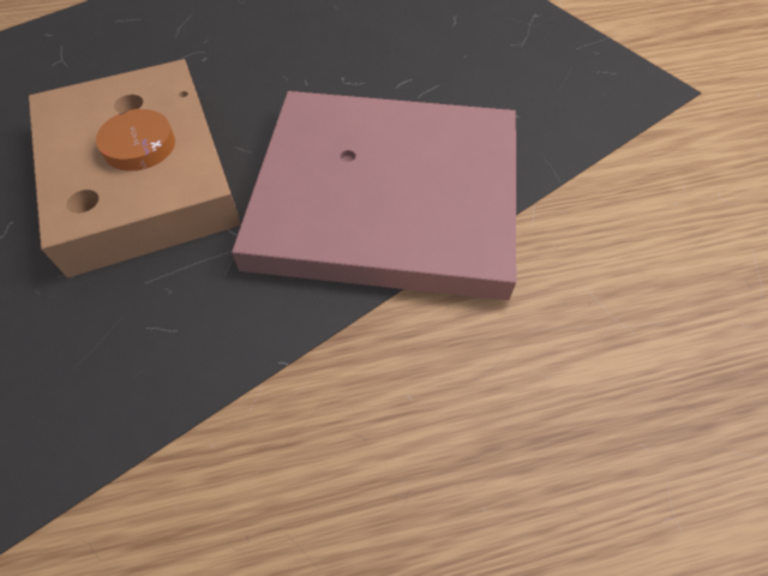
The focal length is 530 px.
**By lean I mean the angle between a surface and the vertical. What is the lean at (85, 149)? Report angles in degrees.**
90

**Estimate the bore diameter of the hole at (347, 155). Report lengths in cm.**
1.0

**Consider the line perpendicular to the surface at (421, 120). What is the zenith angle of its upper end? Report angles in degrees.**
0

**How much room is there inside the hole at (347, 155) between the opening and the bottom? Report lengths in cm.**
0.5

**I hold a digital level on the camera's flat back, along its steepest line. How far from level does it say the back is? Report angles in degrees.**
32

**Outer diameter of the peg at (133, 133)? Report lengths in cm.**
4.4

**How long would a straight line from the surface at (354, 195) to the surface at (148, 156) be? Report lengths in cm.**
12.4

